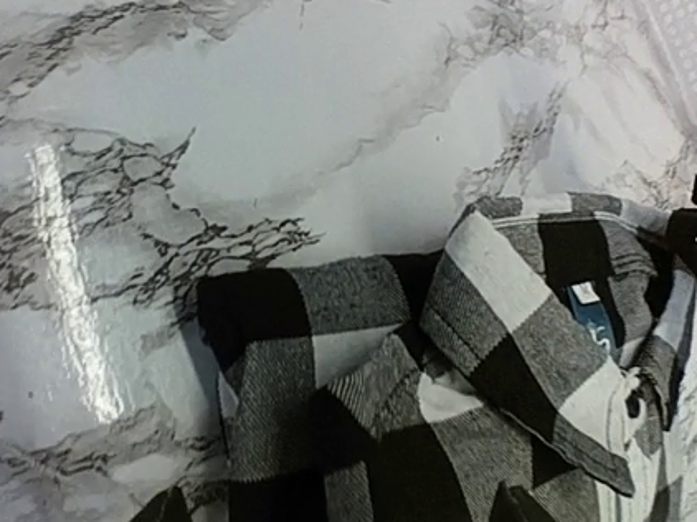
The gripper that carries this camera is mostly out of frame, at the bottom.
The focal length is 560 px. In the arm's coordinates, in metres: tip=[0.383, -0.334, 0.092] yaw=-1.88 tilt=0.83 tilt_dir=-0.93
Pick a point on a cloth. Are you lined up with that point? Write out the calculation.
Cloth: pixel (397, 389)
Going straight down, the gripper lands at: (232, 468)
Offset right in the picture ≈ 0.047 m
Offset up in the picture ≈ 0.020 m
Picture right, in the arm's axes = (cos(yaw), sin(yaw)) = (cos(-1.88), sin(-1.88)) = (-0.304, -0.953)
Picture up, in the arm's axes = (-sin(yaw), cos(yaw)) = (0.953, -0.304)
Move = offset right × picture right + offset up × picture up = 0.047 × (-0.304, -0.953) + 0.020 × (0.953, -0.304) = (0.005, -0.051) m
Goal = tip + move = (0.383, -0.334) + (0.005, -0.051) = (0.388, -0.385) m
Distance to move = √(0.005² + (-0.051)²) = 0.051 m
Lined up (within 0.02 m)? 0.051 ≥ 0.02, so no
